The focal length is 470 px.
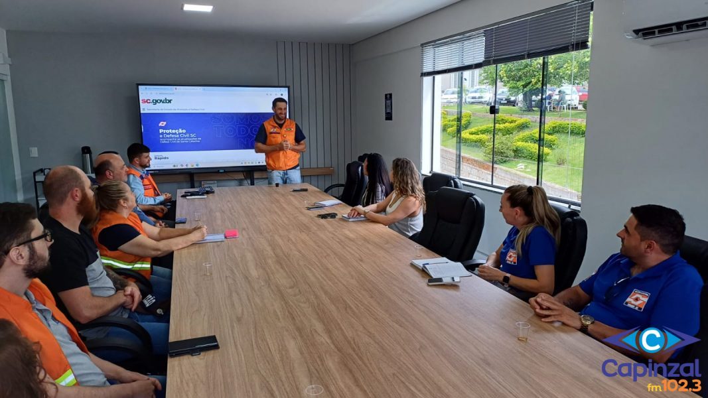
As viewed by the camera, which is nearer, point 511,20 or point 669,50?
point 669,50

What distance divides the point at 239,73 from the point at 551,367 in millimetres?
7144

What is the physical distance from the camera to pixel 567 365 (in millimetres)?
1541

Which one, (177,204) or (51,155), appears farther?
(51,155)

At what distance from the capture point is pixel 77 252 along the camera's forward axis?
216 centimetres

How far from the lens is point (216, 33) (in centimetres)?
709

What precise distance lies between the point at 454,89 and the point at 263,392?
5036 mm

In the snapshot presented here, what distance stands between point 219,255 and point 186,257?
199 mm

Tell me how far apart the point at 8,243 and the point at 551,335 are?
1.94 meters

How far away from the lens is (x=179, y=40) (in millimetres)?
7312

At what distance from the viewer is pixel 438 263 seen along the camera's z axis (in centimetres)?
257

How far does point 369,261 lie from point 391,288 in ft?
1.52

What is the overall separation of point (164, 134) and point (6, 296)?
238 inches

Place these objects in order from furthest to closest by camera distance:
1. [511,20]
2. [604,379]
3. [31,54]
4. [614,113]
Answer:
1. [31,54]
2. [511,20]
3. [614,113]
4. [604,379]

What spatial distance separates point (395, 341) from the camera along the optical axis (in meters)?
1.72

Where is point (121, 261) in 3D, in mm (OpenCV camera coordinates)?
(-1434, 387, 2926)

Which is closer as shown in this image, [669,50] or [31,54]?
[669,50]

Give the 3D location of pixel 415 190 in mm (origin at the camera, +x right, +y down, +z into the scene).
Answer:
(500, -73, 3879)

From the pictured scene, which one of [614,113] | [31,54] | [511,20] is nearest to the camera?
[614,113]

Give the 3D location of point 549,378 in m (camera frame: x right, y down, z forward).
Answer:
(0.60, 0.56, 1.47)

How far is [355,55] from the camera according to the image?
8.16m

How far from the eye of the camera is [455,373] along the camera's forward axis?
1501 mm

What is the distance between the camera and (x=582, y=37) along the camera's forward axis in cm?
378
